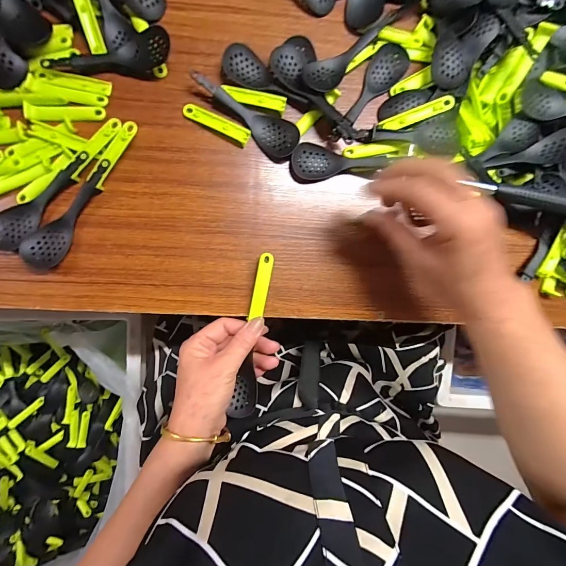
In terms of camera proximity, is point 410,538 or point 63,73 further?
point 63,73

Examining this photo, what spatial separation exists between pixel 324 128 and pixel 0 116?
34.2 cm

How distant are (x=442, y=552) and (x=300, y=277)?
244 mm

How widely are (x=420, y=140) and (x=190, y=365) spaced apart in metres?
0.343

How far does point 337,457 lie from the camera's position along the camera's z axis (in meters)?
0.230

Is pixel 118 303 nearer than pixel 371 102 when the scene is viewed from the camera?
Yes

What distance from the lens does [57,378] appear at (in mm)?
637

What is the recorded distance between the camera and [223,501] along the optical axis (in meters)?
0.203

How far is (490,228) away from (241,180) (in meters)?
0.236

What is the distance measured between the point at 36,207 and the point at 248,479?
33.1 cm

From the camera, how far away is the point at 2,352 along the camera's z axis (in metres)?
0.630

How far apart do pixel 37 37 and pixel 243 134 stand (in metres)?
0.235

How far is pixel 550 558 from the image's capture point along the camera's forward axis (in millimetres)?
180

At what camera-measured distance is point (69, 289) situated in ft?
1.054

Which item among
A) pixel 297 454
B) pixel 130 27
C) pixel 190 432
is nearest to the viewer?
pixel 297 454

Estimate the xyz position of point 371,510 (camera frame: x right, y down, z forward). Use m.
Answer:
(0.052, 0.134, 0.193)

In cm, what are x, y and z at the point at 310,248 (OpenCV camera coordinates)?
(3.0, -4.0, 36.1)

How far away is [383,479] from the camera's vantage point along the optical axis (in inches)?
8.31

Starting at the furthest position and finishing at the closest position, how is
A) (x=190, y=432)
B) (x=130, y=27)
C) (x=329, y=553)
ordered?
1. (x=130, y=27)
2. (x=190, y=432)
3. (x=329, y=553)

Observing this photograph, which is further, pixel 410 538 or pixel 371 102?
pixel 371 102

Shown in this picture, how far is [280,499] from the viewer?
20.3cm

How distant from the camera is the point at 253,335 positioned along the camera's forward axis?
1.080 ft

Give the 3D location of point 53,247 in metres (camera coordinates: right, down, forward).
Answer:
(-0.241, -0.038, 0.316)
